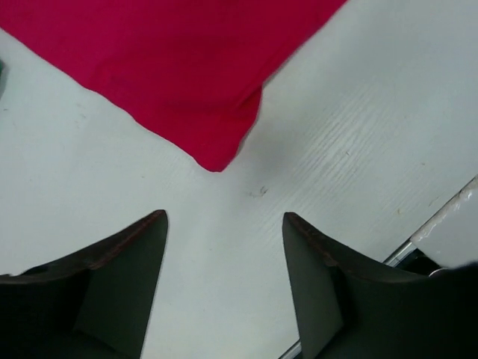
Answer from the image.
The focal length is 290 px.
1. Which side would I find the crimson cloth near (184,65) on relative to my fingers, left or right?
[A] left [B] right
[A] left
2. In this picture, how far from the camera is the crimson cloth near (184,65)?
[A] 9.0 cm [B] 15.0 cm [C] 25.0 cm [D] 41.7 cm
[C] 25.0 cm
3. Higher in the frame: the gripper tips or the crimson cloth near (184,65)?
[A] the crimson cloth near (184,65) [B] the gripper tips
[A] the crimson cloth near (184,65)
